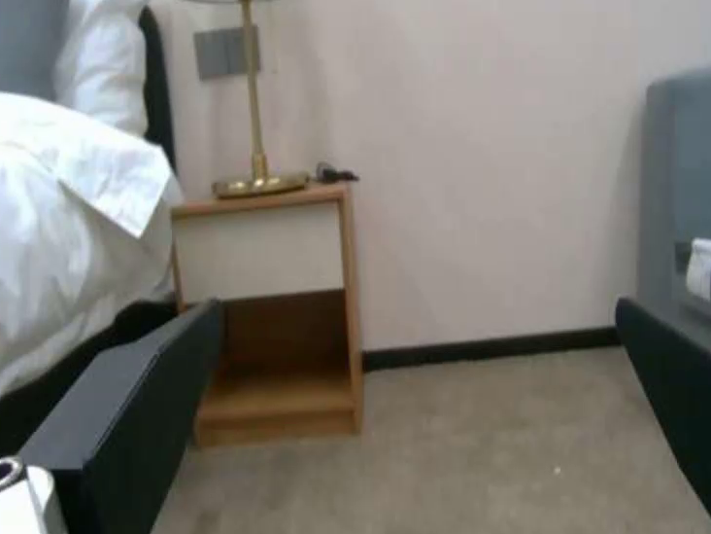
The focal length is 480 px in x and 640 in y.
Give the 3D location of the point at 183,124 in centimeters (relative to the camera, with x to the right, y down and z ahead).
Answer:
(-47.3, -29.3, 134.9)

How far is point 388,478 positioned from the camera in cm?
95.8

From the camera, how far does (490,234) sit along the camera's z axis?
136.0cm

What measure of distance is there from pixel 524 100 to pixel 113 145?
1013 mm

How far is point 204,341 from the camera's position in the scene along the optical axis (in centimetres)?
12.9

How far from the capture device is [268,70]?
1.330 meters

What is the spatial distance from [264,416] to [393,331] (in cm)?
45.2

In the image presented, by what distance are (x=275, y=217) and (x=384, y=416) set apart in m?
0.454

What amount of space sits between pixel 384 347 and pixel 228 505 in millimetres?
615

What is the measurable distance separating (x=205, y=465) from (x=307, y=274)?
39.8 cm

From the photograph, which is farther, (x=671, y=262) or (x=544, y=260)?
(x=544, y=260)

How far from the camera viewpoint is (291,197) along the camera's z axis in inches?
40.38

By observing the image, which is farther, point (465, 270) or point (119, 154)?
point (465, 270)

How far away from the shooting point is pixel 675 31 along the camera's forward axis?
1.261m

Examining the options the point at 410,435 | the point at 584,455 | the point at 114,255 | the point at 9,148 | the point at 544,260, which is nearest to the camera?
the point at 9,148

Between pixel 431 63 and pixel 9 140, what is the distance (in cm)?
95.7

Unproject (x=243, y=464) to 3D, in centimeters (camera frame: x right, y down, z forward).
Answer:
(-25.0, 33.1, 105.5)

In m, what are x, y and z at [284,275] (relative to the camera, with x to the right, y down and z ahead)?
(-0.156, 0.016, 1.055)

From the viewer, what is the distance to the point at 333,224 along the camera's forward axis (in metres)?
1.037

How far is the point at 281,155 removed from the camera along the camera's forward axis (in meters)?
1.359

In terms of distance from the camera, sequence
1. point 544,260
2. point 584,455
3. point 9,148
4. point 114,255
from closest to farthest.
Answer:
1. point 9,148
2. point 114,255
3. point 584,455
4. point 544,260

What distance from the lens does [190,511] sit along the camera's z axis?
3.055ft

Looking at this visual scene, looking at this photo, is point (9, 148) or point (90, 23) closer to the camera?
point (9, 148)
